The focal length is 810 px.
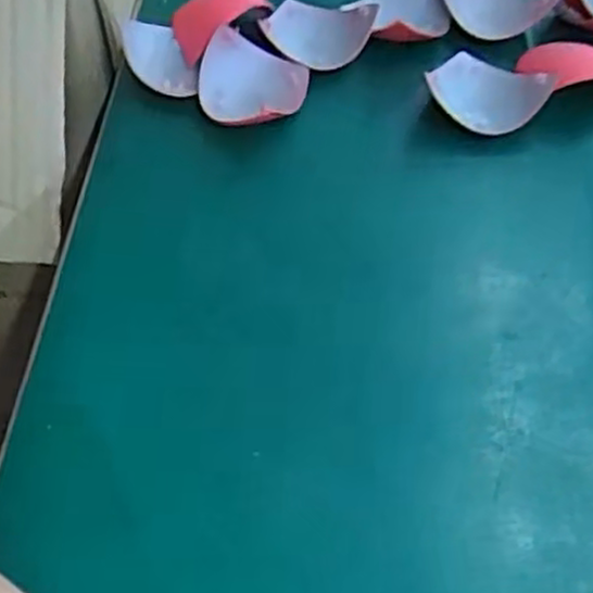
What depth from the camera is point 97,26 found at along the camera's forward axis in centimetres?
44.8

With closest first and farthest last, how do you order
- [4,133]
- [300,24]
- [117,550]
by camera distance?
[117,550] < [4,133] < [300,24]

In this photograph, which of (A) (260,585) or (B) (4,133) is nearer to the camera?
(A) (260,585)

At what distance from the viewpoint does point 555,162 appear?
16.83 inches

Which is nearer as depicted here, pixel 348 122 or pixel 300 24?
pixel 348 122

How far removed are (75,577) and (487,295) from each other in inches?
8.34

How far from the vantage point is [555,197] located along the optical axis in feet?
1.348

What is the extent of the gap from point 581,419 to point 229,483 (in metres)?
0.147

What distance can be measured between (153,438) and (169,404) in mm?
16

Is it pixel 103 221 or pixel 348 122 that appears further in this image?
pixel 348 122

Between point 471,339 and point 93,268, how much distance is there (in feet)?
0.565

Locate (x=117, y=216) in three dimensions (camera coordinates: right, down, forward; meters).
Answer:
(-0.086, -0.039, 0.392)

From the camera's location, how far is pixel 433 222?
39.4 cm

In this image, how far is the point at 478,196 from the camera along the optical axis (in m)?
0.404

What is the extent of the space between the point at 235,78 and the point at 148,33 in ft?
0.199

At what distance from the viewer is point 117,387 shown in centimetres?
32.8

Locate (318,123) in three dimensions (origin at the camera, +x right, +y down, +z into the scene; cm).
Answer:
(1.1, -8.9, 42.6)

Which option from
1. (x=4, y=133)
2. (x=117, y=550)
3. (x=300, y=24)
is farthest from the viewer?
(x=300, y=24)

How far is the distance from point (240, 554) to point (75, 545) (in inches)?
2.34

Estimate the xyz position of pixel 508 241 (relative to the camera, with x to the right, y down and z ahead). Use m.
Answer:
(0.099, -0.025, 0.388)

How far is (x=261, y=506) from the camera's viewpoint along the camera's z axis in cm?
30.3

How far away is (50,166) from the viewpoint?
1.381ft

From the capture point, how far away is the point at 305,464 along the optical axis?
316 millimetres
